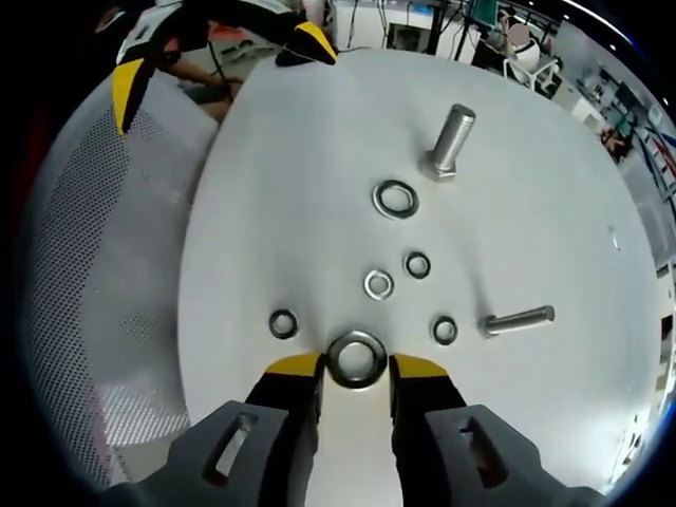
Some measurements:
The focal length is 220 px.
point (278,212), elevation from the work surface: 0.0 centimeters.
